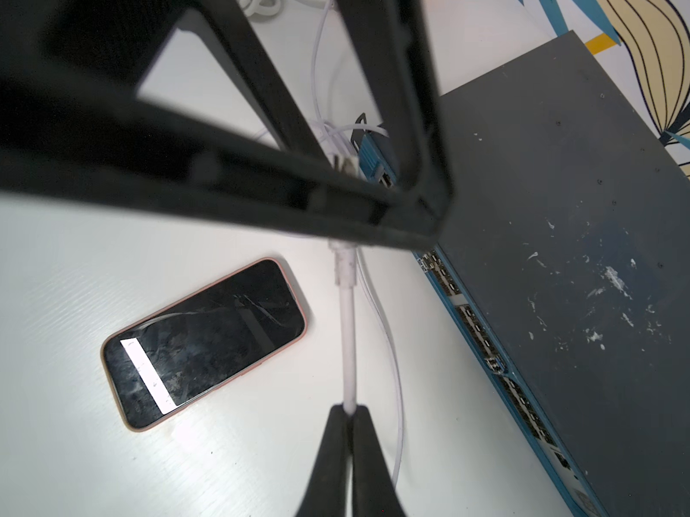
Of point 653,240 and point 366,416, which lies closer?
point 366,416

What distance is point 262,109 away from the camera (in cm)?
8.3

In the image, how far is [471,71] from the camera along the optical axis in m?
0.350

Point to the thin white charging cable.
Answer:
(348, 340)

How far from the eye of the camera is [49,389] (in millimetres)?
223

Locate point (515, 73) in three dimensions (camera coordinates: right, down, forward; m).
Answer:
(0.178, -0.181, 0.299)

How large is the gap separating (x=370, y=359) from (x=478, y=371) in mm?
105

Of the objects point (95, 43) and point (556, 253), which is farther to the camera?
point (556, 253)

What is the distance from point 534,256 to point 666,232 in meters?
0.153

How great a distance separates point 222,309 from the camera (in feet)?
0.800

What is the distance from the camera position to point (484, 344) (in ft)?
0.842

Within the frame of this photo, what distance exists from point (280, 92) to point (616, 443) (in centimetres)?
33.4

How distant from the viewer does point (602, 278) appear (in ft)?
0.864

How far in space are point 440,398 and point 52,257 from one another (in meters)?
0.350

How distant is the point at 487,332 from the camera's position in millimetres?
240

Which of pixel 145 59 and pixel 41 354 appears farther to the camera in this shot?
pixel 41 354

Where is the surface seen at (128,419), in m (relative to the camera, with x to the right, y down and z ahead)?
(-0.161, 0.112, 0.219)

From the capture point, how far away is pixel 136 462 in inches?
8.72
